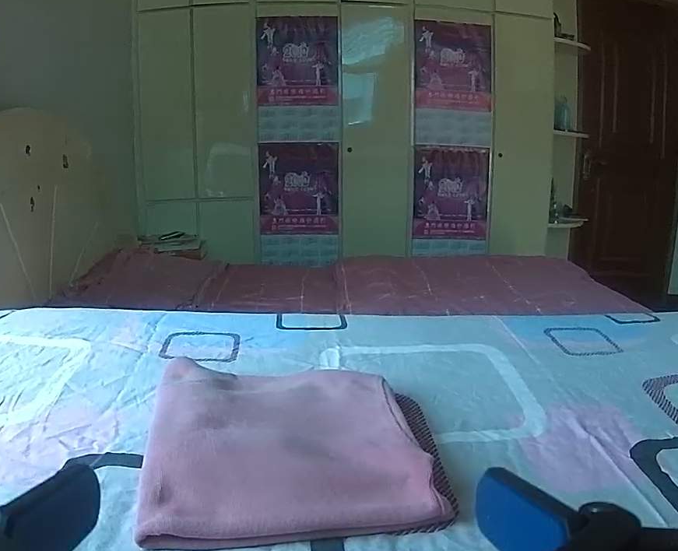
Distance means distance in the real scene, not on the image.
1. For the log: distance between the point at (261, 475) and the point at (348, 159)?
Approximately 243.4 centimeters.
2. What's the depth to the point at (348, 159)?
Estimated at 275.7 centimeters.
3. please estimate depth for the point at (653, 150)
Estimated at 327.6 centimeters.
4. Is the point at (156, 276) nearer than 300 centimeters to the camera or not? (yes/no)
Yes
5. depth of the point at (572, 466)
About 50.7 centimeters.
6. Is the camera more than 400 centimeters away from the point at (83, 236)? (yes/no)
No
